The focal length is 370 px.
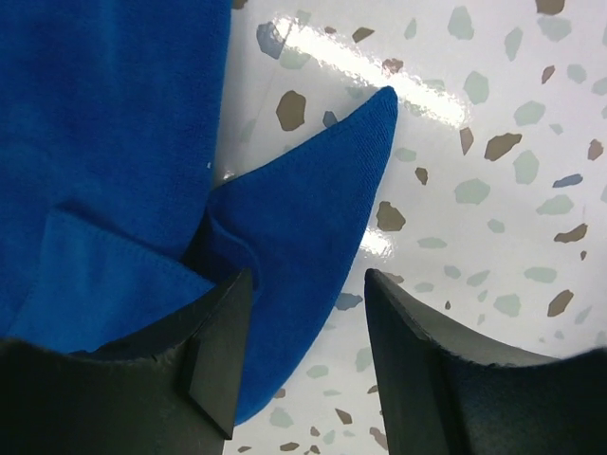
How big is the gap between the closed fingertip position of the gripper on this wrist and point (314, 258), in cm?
5.1

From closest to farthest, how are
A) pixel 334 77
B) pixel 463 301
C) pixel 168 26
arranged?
pixel 168 26
pixel 334 77
pixel 463 301

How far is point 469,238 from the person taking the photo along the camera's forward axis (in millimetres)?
213

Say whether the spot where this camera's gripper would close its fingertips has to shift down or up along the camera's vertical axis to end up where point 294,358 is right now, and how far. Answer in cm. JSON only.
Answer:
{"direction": "down", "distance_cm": 5.4}

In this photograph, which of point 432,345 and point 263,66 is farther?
point 263,66

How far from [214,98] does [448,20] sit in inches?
4.46

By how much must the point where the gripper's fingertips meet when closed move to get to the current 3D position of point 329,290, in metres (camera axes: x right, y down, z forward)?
(0.012, 0.014, 0.056)

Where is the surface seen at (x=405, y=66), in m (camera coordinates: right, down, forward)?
(0.045, -0.080, 0.178)

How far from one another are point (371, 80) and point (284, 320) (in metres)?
0.133

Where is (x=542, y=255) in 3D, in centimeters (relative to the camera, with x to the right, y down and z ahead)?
(13.8, 1.3, 22.0)

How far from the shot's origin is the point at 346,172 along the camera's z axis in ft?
0.595

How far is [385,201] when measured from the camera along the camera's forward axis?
0.664ft

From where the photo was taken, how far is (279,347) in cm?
21.0

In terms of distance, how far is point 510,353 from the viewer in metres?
0.068

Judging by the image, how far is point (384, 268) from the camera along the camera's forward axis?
0.218 metres

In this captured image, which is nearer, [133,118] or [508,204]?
[133,118]

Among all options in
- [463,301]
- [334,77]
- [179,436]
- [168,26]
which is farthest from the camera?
[463,301]

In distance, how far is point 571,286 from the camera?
0.752 feet

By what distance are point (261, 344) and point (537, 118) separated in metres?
0.189

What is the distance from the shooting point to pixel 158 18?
6.18 inches

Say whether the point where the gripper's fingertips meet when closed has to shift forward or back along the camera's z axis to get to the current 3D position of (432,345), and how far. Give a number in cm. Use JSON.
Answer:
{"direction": "back", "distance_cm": 7.5}

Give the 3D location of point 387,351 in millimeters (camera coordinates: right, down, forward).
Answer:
(22, 33, 105)

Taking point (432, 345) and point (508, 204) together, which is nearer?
point (432, 345)

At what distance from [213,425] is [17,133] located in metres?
0.168

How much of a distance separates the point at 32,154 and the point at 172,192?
70mm

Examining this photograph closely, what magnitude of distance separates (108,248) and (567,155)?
24.0 cm

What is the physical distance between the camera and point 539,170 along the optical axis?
200mm
